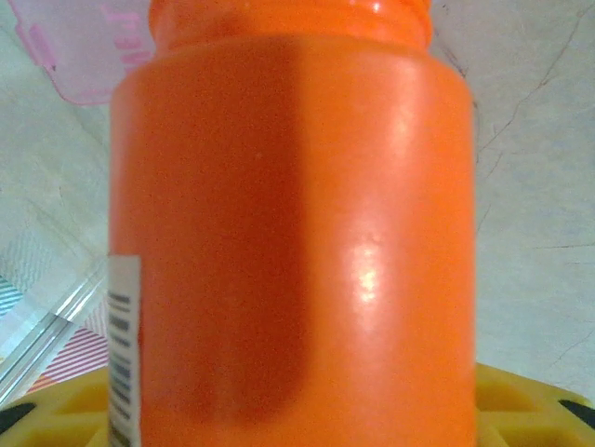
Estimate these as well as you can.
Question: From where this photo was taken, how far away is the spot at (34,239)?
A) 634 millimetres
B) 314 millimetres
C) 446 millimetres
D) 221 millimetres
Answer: B

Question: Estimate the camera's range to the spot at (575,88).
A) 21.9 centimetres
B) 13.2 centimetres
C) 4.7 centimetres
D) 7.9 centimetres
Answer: D

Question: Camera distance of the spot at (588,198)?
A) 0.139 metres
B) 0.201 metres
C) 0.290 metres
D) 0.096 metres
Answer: D

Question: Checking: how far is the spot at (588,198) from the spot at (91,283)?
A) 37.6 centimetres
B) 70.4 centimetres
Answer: A

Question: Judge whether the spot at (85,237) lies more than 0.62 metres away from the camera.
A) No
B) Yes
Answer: A

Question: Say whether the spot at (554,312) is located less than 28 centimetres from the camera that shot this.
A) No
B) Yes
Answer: B

